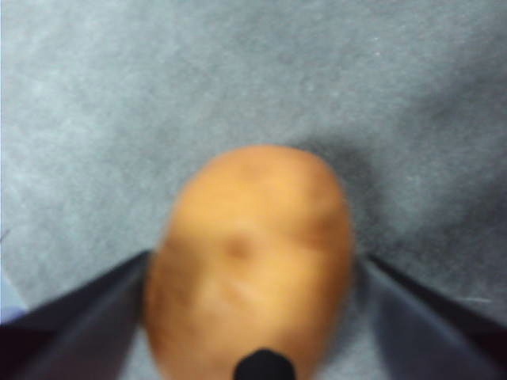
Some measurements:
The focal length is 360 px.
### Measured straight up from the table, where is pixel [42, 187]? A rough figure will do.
0.00 m

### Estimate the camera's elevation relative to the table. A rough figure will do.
0.14 m

